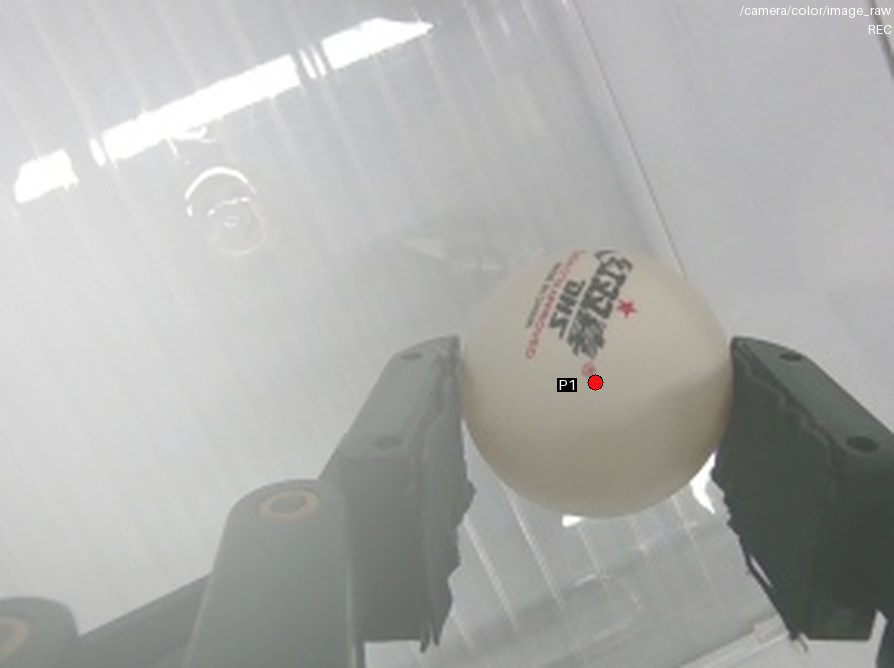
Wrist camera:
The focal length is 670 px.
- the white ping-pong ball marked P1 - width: 3.8 cm
